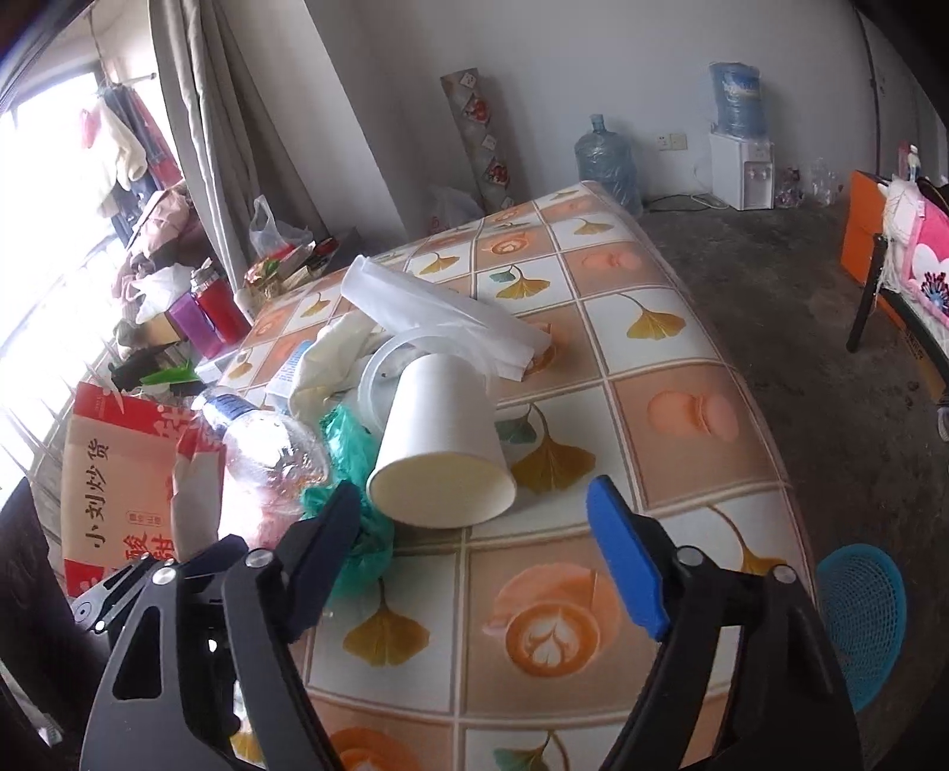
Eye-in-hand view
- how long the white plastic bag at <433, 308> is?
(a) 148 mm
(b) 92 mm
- (a)
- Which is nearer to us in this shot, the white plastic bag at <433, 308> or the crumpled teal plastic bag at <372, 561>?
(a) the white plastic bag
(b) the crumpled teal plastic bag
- (b)
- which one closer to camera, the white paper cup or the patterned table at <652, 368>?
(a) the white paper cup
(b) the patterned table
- (a)
